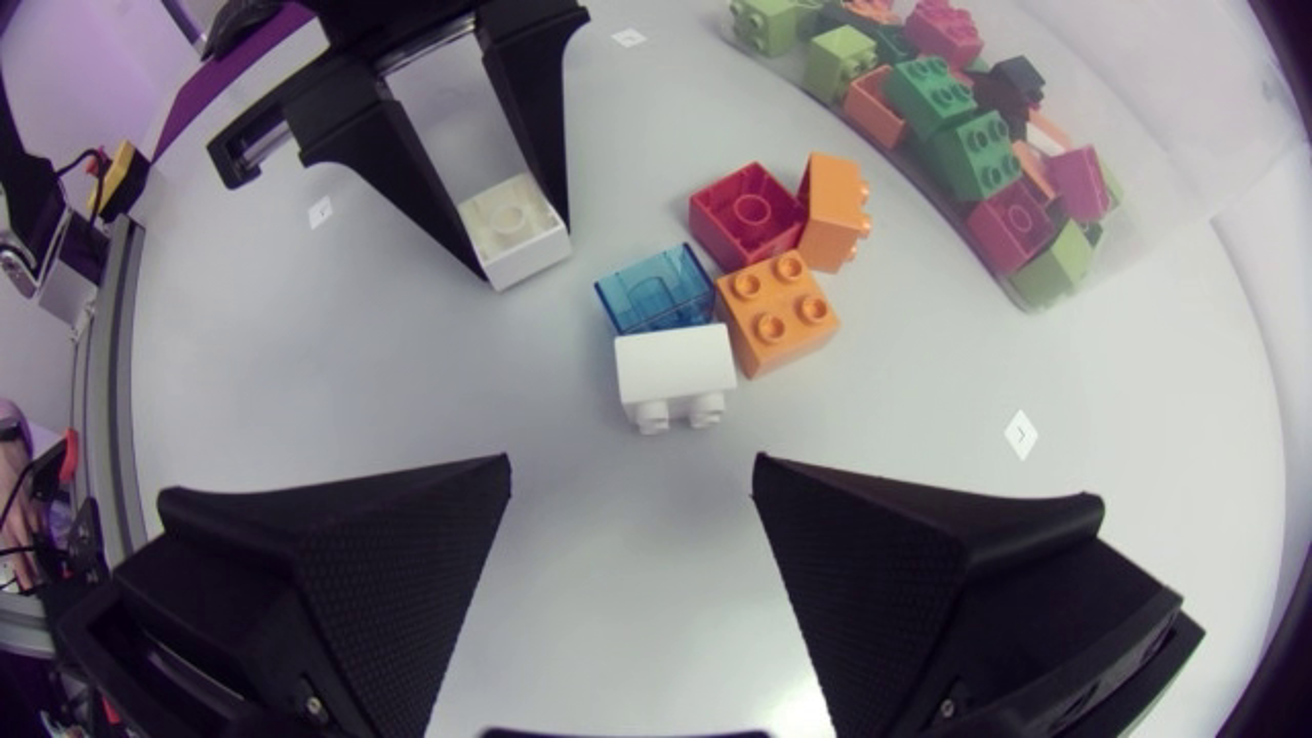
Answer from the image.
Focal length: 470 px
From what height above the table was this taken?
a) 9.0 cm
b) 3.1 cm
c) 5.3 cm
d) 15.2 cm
d
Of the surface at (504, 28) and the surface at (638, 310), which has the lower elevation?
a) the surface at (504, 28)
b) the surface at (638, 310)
b
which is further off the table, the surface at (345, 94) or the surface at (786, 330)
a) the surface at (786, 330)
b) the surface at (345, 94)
b
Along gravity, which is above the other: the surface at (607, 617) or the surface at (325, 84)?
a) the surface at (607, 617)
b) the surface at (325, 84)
b
